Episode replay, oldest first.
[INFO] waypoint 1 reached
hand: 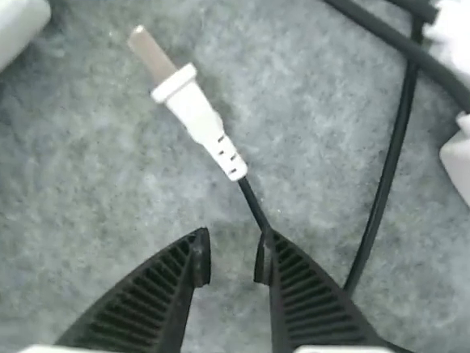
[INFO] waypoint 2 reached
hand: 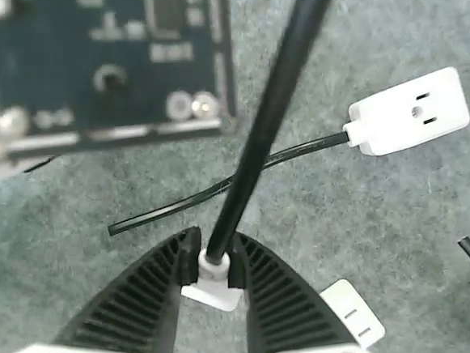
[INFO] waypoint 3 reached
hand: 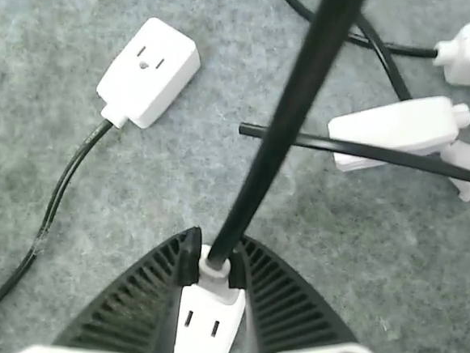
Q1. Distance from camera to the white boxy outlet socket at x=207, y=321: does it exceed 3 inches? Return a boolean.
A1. true

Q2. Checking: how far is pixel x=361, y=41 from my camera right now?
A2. 7.6 inches

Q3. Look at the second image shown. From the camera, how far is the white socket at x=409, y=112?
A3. 6.8 inches

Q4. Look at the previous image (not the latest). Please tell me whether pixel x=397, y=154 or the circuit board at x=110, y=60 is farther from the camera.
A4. pixel x=397, y=154

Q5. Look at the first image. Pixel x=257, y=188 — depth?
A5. 5.1 inches

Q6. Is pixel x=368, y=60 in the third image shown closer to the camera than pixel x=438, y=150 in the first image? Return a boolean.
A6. false

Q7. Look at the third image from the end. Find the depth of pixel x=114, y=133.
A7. 4.9 inches

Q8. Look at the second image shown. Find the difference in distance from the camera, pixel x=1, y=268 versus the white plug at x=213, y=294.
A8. 2.7 inches

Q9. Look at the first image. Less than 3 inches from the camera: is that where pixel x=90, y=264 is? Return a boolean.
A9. false

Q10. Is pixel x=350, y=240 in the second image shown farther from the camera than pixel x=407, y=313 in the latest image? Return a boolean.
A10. true

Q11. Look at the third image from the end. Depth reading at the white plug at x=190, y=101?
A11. 4.4 inches

